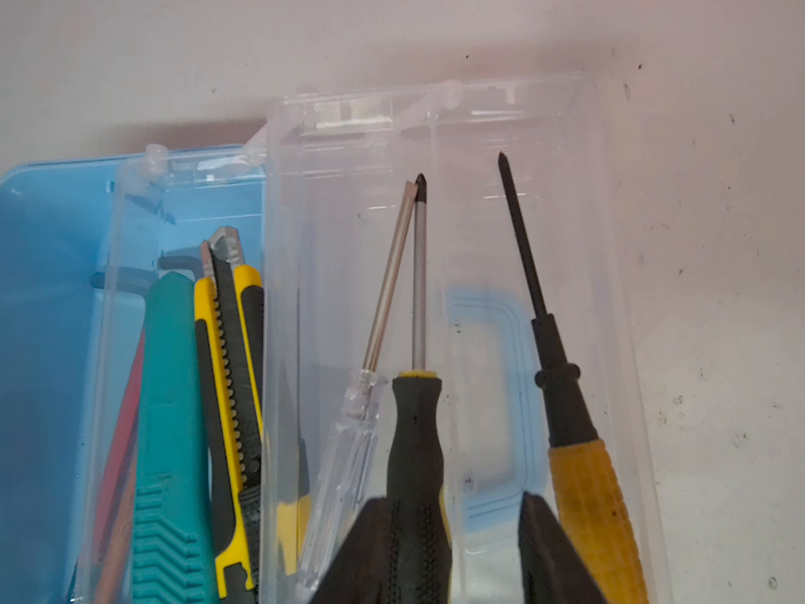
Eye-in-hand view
(1) Do we move right or left to line up with the blue box seen at column 23, row 359?
Solution: Left, I think.
(2) In the direction the gripper is pointing, how far off is the blue box seen at column 23, row 359?
Solution: Still 5.3 inches.
